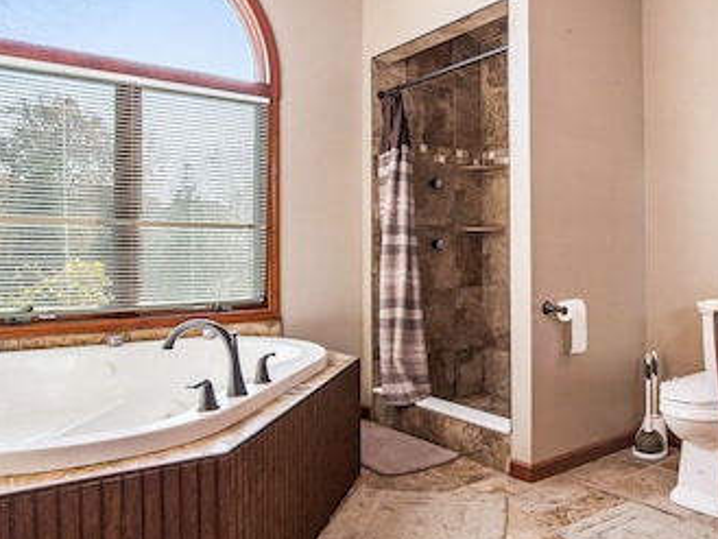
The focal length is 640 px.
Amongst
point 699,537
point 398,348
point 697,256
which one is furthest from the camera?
point 398,348

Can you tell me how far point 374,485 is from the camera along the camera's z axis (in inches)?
107

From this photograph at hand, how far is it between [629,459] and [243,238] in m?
2.18

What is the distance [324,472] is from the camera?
2372mm

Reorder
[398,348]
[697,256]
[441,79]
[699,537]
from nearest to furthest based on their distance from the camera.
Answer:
[699,537], [697,256], [398,348], [441,79]

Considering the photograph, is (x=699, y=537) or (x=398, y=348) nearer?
(x=699, y=537)

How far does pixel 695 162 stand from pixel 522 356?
4.11 ft

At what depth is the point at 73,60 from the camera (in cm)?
306

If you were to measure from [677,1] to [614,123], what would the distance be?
682mm

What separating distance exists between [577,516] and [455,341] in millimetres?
1762

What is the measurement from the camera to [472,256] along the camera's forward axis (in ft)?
13.2

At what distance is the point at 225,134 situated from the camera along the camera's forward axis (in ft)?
11.2

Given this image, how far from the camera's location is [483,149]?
4.00 metres

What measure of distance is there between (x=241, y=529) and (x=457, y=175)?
2.67 meters

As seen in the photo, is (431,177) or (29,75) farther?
(431,177)

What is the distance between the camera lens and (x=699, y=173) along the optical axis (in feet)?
9.03

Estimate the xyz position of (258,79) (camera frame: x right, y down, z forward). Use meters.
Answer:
(-0.49, -0.98, 3.46)

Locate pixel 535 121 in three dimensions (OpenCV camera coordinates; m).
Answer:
(0.74, -0.62, 2.56)

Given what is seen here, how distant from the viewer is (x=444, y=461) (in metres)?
2.90

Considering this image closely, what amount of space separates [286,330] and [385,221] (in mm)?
772

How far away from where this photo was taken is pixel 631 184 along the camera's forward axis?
2.94 m

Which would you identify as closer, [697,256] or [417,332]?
[697,256]

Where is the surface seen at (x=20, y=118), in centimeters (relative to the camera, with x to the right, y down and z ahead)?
(-138, -64, 301)
